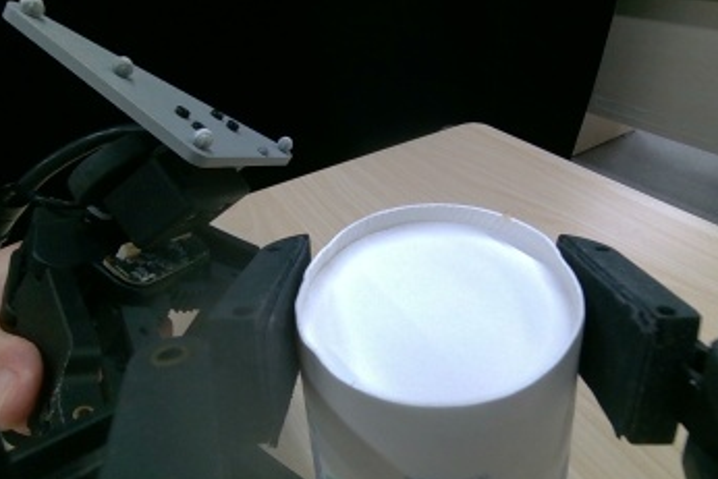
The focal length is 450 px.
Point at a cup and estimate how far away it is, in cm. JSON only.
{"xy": [440, 297], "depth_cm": 8.7}
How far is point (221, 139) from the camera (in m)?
0.15
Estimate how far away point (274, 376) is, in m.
0.07
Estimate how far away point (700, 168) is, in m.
1.82
